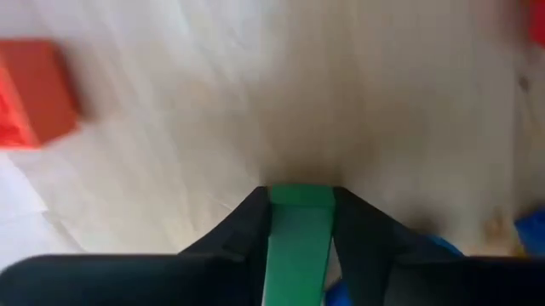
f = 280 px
Prompt: Numbering them 1 and 2 from the right in this photo, which gets number 1, the green block seen at (298, 234) or the orange block seen at (34, 94)?
[A] the orange block [B] the green block
Response: [B]

Prompt: With pixel columns counted from the left edge, is the centre column minus the orange block seen at (34, 94)'s column positive or negative?
[A] positive [B] negative
Response: [A]

